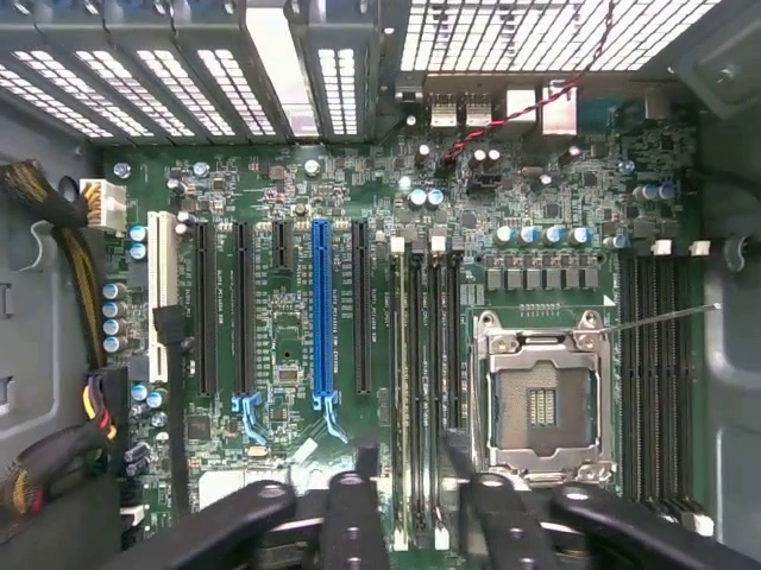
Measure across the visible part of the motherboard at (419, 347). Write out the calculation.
True size ≈ 31.7 cm
Edges: (112, 358), (699, 338)
Apparent size = sqrt((699 - 112)^2 + (358 - 338)^2) = 587 px
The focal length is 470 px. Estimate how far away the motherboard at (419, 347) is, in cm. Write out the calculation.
Depth = focal length * true size / apparent size = 470 * 31.7 / 587 = 25.4 cm
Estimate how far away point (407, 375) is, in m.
0.248
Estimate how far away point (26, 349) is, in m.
0.201
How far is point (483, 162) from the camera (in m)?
0.246
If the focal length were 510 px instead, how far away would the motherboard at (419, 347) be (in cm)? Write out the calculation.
Depth = focal length * true size / apparent size = 510 * 31.7 / 587 = 27.5 cm
